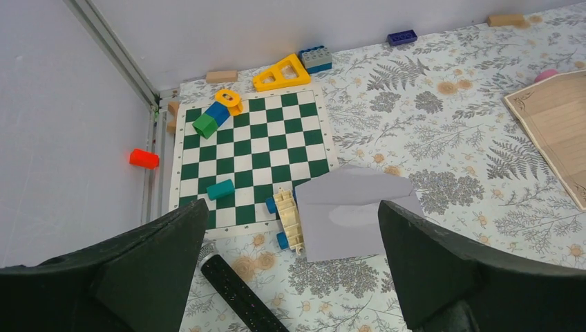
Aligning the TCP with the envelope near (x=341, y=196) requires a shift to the right.
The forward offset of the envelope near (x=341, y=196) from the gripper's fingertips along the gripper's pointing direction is 20.7 cm.
